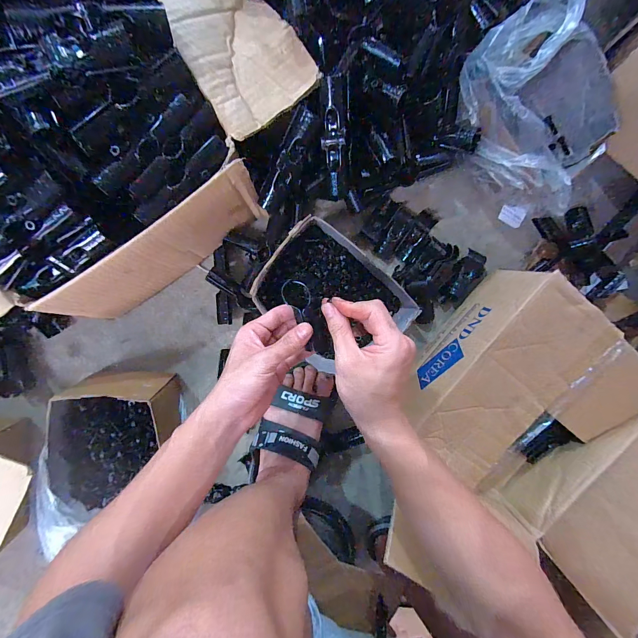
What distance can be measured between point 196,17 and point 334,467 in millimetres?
675

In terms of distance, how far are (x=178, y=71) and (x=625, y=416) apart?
0.740 metres

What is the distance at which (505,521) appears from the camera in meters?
0.506

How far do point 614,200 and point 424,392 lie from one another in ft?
1.516

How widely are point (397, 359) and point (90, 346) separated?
493mm

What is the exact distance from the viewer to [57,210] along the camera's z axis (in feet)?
1.076

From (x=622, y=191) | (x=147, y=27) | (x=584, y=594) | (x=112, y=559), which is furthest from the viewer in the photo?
(x=622, y=191)

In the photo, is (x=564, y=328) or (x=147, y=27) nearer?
(x=147, y=27)

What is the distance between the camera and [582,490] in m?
0.472

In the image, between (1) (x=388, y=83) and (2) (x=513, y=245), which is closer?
(1) (x=388, y=83)

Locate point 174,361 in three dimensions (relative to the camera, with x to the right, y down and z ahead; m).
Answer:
(-0.239, 0.070, 0.517)

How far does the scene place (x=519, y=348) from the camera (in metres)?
0.418

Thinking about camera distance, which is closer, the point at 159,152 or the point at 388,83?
the point at 159,152

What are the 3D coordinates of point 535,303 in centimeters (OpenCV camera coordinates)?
(27.6, -1.9, 39.8)

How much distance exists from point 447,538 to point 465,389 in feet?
0.613

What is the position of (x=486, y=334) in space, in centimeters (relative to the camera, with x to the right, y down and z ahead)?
(22.6, 2.0, 42.0)

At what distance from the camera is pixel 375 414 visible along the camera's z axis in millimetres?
293

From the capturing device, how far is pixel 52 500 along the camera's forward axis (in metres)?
0.450

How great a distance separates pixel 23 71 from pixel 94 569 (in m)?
0.433

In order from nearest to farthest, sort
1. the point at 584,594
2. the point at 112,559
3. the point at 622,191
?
the point at 112,559
the point at 584,594
the point at 622,191

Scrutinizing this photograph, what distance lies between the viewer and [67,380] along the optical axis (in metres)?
0.512

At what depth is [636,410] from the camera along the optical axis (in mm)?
462

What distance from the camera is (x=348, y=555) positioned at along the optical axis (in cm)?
57.2
